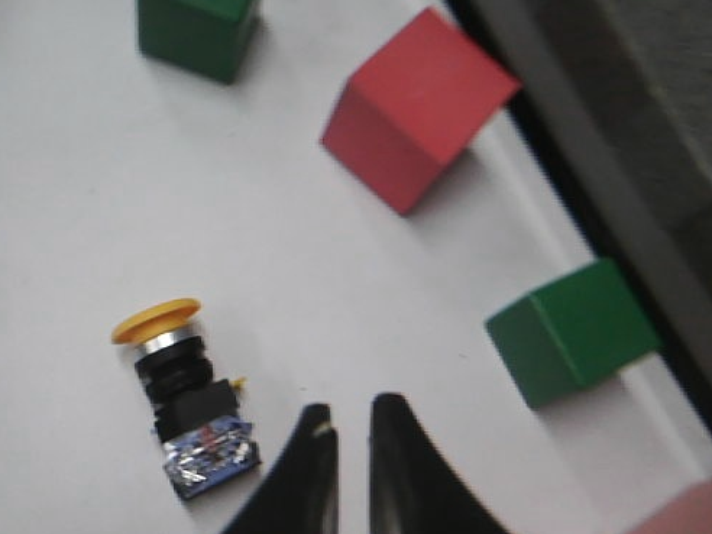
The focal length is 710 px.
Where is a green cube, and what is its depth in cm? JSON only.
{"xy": [565, 337], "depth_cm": 29.8}
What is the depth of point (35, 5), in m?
0.340
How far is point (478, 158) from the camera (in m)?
0.373
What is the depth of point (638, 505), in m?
0.331
